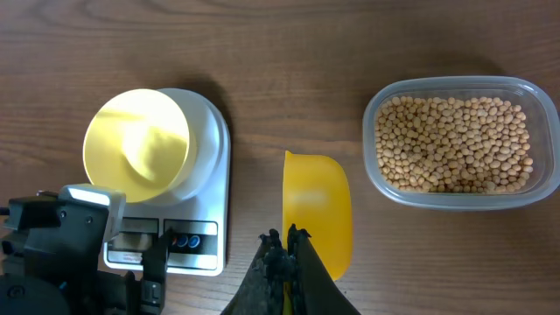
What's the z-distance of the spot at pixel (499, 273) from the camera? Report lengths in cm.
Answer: Around 29.0 centimetres.
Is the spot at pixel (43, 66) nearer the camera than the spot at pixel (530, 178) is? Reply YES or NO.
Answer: NO.
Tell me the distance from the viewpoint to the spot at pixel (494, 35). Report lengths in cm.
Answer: Around 33.5 centimetres.
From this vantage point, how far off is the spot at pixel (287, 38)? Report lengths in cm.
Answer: Around 37.5 centimetres.
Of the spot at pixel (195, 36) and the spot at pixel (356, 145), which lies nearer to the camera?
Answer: The spot at pixel (356, 145).
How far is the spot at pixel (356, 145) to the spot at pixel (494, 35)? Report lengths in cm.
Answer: Around 21.1 centimetres.
